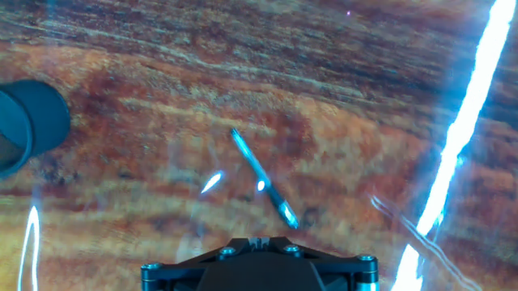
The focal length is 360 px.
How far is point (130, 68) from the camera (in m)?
0.43
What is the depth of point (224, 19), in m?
0.43
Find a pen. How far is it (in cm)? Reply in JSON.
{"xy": [279, 202], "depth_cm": 47.2}
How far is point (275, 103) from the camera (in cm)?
45.1
